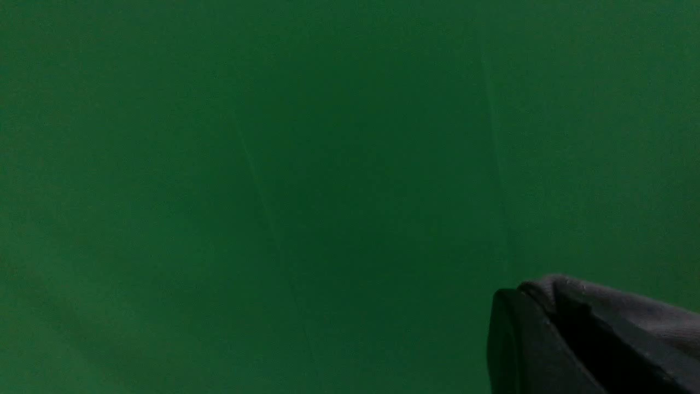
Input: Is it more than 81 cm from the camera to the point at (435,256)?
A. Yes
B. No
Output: B. No
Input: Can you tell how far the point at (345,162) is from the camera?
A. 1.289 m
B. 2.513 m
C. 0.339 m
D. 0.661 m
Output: C. 0.339 m
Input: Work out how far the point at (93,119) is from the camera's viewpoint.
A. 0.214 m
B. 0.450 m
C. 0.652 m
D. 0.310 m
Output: D. 0.310 m
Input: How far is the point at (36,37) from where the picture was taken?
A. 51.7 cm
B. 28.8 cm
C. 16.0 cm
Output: B. 28.8 cm
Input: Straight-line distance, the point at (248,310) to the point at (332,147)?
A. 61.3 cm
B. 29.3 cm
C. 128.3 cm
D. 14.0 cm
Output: D. 14.0 cm
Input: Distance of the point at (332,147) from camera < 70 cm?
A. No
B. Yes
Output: B. Yes
